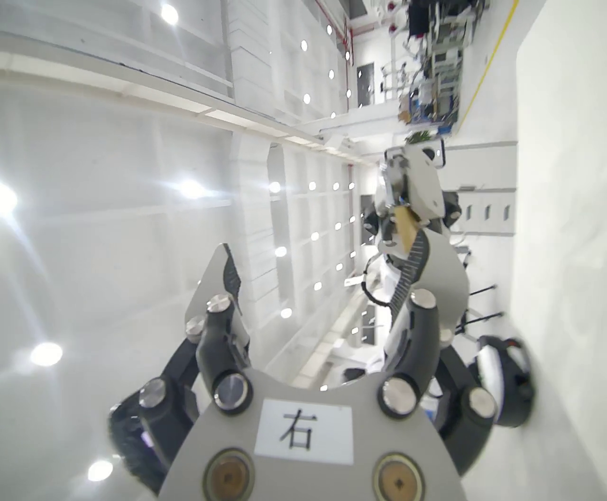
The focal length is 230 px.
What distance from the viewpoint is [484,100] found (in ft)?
10.559

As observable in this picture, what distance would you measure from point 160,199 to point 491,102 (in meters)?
4.963

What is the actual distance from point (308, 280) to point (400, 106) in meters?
4.837

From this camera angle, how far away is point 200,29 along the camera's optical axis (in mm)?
3656

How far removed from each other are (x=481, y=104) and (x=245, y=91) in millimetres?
4079

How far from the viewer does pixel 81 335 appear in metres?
2.607

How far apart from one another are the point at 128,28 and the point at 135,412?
454.3 centimetres

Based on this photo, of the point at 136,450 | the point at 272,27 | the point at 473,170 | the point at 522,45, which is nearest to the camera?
the point at 522,45

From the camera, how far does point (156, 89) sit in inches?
107.90

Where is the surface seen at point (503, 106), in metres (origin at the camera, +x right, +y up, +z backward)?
(2.270, 1.571, -2.580)

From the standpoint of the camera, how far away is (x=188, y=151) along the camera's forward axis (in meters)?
3.719

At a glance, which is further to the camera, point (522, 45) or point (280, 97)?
point (280, 97)

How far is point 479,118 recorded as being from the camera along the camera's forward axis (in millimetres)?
3464

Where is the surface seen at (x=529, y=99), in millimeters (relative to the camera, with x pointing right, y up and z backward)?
(423, 272, -415)

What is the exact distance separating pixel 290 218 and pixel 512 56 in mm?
4530

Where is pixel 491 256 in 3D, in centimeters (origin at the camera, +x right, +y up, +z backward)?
(192.0, -19.4, -239.7)

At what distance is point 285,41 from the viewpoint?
5160 mm

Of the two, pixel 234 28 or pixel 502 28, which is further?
pixel 234 28

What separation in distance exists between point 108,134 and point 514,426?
496.9 cm

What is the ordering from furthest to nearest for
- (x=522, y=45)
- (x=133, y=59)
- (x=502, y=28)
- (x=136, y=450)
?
(x=133, y=59) → (x=502, y=28) → (x=136, y=450) → (x=522, y=45)

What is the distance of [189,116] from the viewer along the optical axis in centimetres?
343.7

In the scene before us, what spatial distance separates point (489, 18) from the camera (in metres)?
2.842

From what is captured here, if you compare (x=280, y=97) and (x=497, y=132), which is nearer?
(x=497, y=132)
